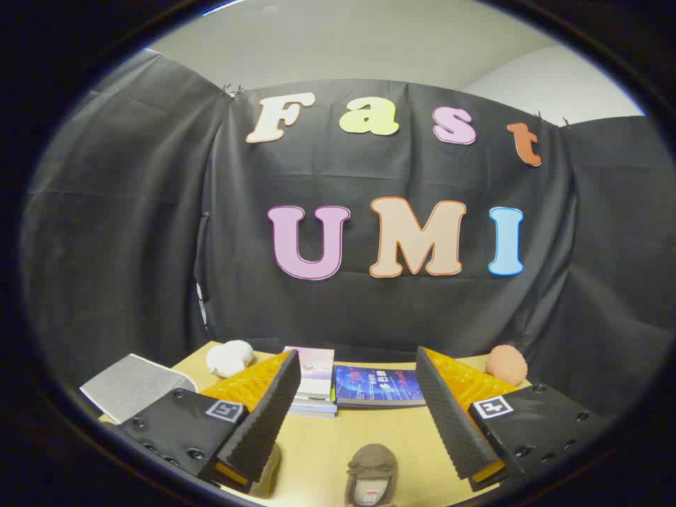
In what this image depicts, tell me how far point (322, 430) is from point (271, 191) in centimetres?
91.4

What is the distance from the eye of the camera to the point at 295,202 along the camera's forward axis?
2.791ft

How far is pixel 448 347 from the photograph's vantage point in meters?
0.808

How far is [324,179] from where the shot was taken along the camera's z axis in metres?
0.826

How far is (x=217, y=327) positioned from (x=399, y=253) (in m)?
0.875

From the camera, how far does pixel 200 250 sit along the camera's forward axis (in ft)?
2.898

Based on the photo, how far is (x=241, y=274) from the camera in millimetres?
895

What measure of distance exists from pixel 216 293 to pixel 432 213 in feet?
3.138

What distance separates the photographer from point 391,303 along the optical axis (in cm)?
83.2

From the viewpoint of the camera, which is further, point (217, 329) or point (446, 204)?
point (217, 329)

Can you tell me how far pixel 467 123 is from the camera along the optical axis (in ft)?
2.330

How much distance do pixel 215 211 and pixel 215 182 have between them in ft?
0.510

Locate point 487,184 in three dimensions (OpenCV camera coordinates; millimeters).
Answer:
(582, -327, 738)

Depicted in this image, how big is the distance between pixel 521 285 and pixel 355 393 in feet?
2.700

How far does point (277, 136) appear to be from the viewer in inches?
32.99

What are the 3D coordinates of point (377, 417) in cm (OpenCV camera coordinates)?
(8.4, 46.9, 43.2)

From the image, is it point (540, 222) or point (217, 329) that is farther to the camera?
point (217, 329)

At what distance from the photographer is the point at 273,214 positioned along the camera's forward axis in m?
0.867

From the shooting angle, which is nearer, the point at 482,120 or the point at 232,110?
the point at 482,120

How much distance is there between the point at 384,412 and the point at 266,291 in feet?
2.181

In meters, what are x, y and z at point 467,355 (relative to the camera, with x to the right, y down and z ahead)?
(0.550, 0.510, 0.792)
